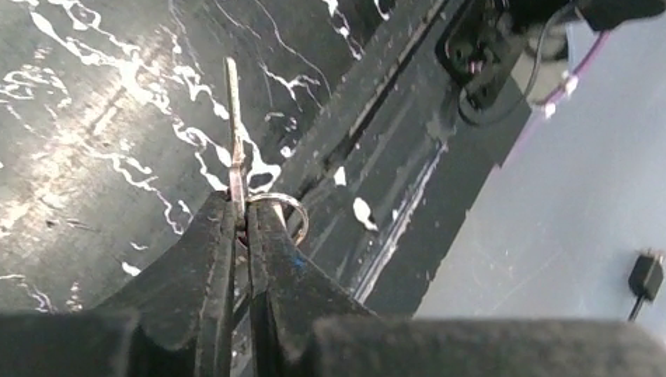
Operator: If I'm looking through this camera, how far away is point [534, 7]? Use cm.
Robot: 47.6 cm, roughly.
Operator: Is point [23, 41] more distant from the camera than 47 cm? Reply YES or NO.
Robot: NO.
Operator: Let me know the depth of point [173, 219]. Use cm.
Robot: It's about 32.1 cm away.
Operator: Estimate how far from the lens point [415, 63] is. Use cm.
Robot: Looks like 44.0 cm.
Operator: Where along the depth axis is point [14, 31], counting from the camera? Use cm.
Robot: Roughly 26.0 cm from the viewpoint.
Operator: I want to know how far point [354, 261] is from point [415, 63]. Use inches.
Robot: Around 5.8 in, point to point.
